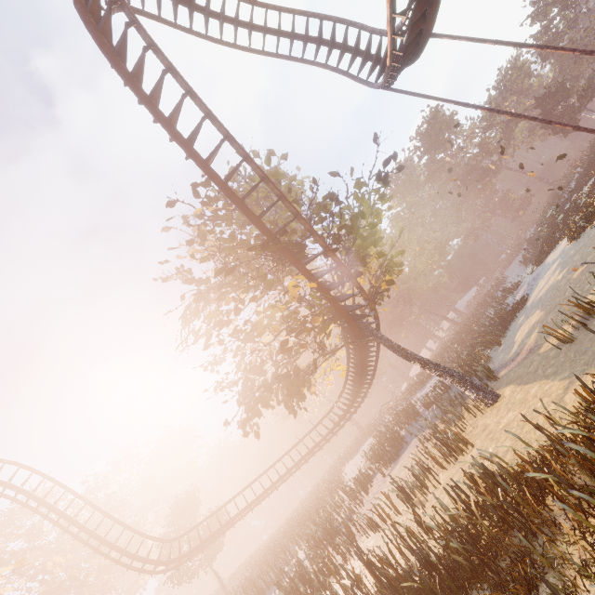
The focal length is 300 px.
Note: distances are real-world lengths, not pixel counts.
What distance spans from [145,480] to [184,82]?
214 ft

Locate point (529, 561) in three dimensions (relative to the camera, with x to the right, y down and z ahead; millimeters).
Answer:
(4614, 5261, 5918)

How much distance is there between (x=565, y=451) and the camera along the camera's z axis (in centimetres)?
637

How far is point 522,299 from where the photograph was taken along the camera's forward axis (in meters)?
25.0

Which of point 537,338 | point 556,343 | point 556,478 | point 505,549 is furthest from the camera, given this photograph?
point 537,338

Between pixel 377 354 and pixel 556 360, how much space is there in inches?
402

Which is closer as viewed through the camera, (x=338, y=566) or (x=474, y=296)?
(x=338, y=566)

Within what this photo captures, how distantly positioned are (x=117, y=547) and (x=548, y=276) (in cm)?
3688

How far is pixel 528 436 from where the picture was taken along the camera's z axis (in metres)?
9.12

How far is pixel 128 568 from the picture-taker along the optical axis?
2228cm

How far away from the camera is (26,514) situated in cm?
3997

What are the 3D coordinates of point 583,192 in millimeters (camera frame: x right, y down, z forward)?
(26561, -9717, 27641)

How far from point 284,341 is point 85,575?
1680 inches

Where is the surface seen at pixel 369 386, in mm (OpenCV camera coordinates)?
(6361, 7839, 26266)

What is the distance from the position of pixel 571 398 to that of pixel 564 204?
3668 centimetres

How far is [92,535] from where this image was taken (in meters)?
21.9

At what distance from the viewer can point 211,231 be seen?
1332 centimetres

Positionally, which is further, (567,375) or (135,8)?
(135,8)

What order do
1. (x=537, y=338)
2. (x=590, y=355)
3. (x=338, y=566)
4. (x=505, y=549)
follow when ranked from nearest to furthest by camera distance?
(x=505, y=549)
(x=590, y=355)
(x=338, y=566)
(x=537, y=338)

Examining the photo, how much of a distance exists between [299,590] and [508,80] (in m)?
77.9

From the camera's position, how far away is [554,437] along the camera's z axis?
739 cm

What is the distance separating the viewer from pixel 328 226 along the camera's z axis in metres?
15.0

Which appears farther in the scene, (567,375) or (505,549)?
(567,375)
